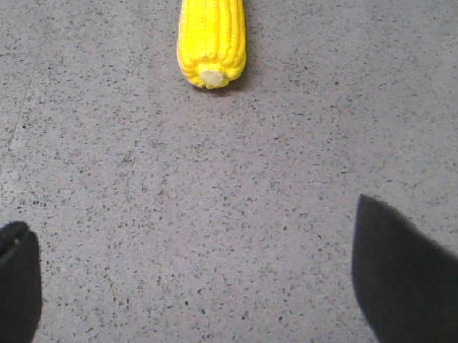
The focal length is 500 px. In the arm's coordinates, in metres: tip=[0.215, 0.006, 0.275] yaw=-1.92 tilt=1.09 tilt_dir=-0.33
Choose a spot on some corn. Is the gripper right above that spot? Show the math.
Corn: pixel (211, 57)
Where the gripper would land: below the image
Error right in the image ≈ 0.006 m
Error up in the image ≈ 0.210 m
Image right, in the arm's axes = (cos(yaw), sin(yaw)) = (cos(-1.92), sin(-1.92)) = (-0.342, -0.940)
Image up, in the arm's axes = (-sin(yaw), cos(yaw)) = (0.940, -0.342)
Move = error right * image right + error up * image up = 0.006 * (-0.342, -0.940) + 0.210 * (0.940, -0.342) = (0.195, -0.077) m
New position = tip + move = (0.215, 0.006) + (0.195, -0.077) = (0.410, -0.071) m
Distance to move = sqrt(0.195^2 + (-0.077)^2) = 0.210 m
Lined up (within 0.02 m)? 0.210 >= 0.02, so no
